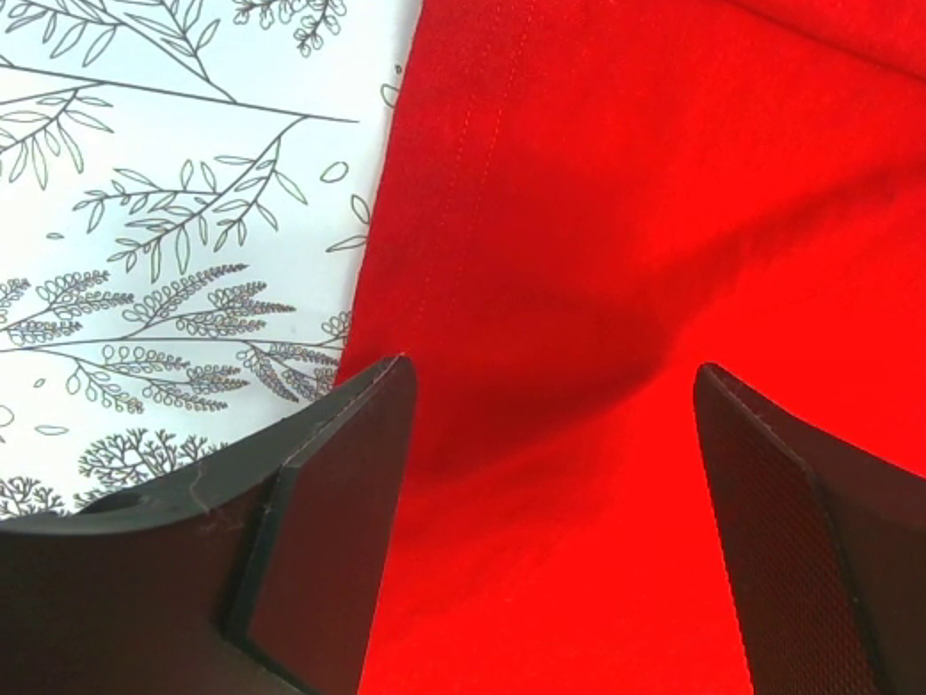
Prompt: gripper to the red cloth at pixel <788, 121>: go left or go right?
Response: Right

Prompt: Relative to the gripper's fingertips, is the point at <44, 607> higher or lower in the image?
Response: Lower

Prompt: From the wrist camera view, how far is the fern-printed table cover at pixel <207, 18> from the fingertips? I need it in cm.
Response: 9.9 centimetres

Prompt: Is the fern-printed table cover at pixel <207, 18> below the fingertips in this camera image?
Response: No

